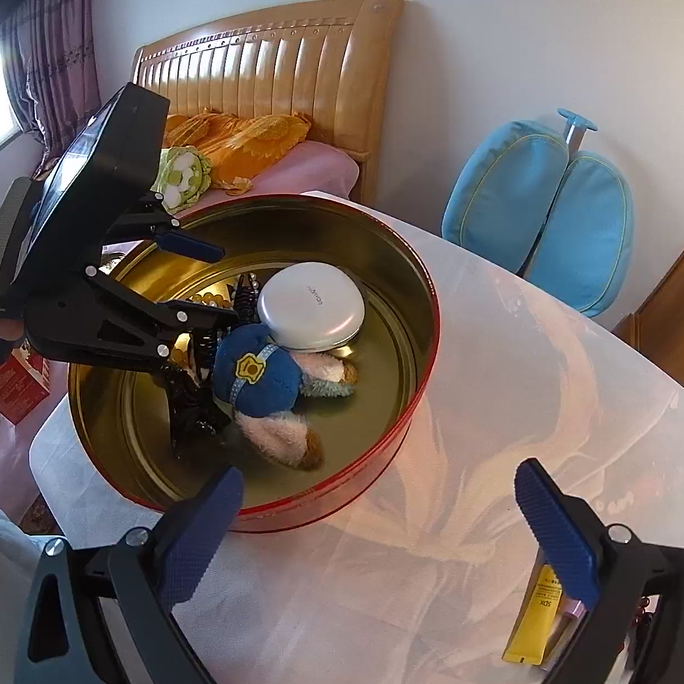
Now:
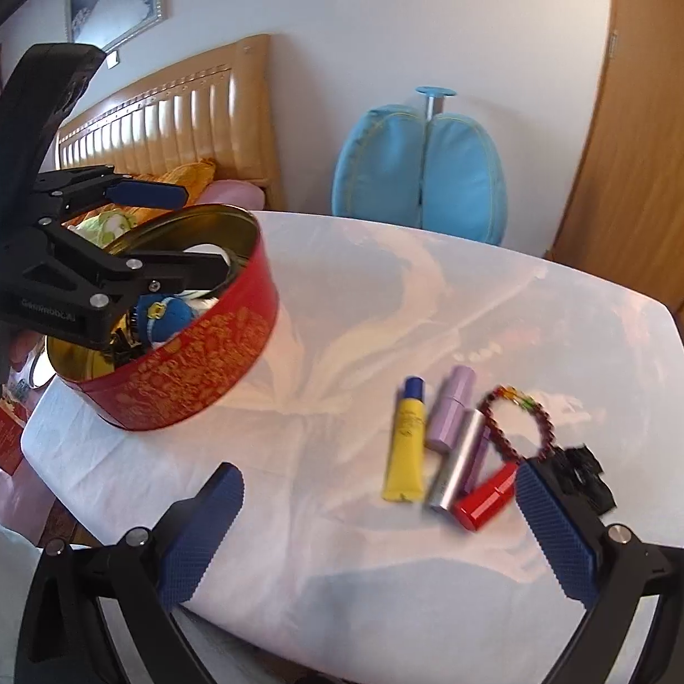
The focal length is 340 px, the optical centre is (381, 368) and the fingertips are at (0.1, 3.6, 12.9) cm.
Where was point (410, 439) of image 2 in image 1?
[547, 608]
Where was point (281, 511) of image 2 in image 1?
[397, 665]
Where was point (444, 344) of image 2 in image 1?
[590, 487]
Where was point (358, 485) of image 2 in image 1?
[483, 645]
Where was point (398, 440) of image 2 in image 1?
[534, 605]
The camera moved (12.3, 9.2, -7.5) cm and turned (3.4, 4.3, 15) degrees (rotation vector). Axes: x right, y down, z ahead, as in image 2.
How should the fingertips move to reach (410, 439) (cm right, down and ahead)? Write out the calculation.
Same point in image 1: (547, 608)
Lens distortion: too large to triangulate
Depth by eye ≈ 24.8 cm
Right of the camera = (x - centre x) * depth / focal length = (410 - 381) * 24.8 / 340 = 2.1 cm
Down from the camera = (y - centre y) * depth / focal length = (439 - 368) * 24.8 / 340 = 5.2 cm
From the fingertips = (right, down, depth) - fingertips = (2.1, 5.2, 24.8) - (0.1, 3.6, 12.9) = (2.0, 1.6, 11.9) cm
Is that point where the fingertips would close? no
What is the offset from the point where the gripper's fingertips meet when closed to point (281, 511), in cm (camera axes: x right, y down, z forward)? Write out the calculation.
Same point in image 1: (397, 665)
Lens distortion: too large to triangulate
Depth by eye ≈ 22.5 cm
Right of the camera ≈ -7.3 cm
Down from the camera ≈ 10.4 cm
From the fingertips = (right, down, depth) - fingertips = (-7.3, 10.4, 22.5) - (0.1, 3.6, 12.9) = (-7.4, 6.8, 9.6) cm
Is that point where the fingertips would close? no
